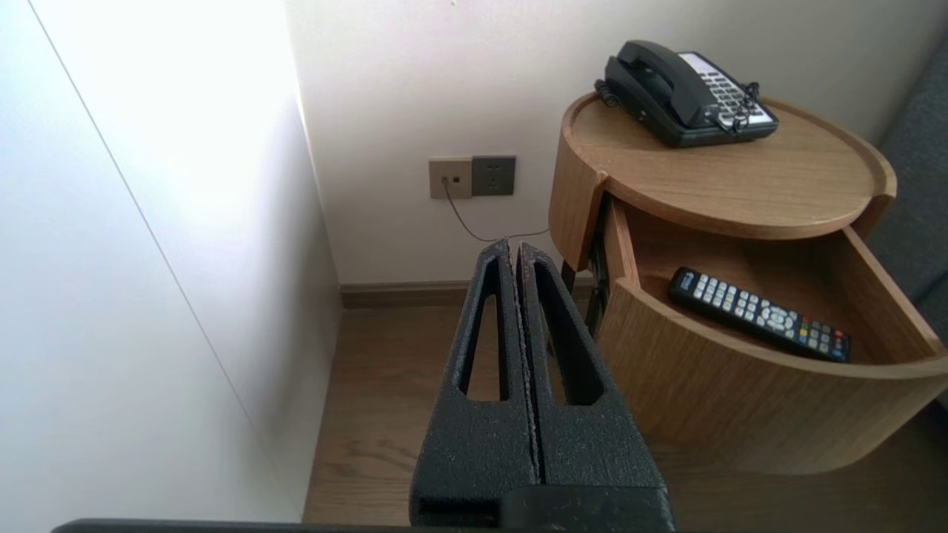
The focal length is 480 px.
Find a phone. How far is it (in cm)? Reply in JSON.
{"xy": [679, 95], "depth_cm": 60.2}
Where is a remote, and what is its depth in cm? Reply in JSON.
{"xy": [699, 291], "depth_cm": 52.7}
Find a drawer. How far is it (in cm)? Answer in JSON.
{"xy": [778, 411], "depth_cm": 38.0}
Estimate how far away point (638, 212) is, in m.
0.606
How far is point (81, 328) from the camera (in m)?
0.315
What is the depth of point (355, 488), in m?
0.890
